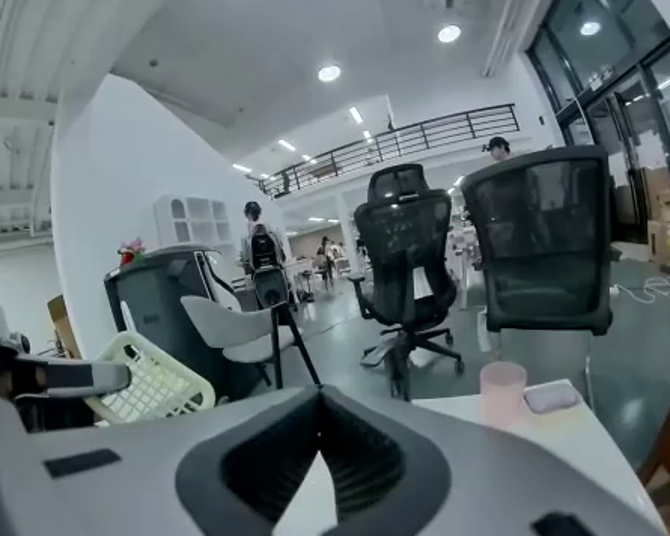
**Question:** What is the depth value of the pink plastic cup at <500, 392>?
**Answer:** The pink plastic cup at <500, 392> sits about 0.30 meters away.

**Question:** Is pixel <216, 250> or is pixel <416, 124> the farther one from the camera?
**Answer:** pixel <416, 124>

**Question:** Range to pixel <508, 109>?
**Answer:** About 4.34 meters from the camera.

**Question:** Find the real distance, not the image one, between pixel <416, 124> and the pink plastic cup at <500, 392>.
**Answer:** My estimate is 6.66 meters.

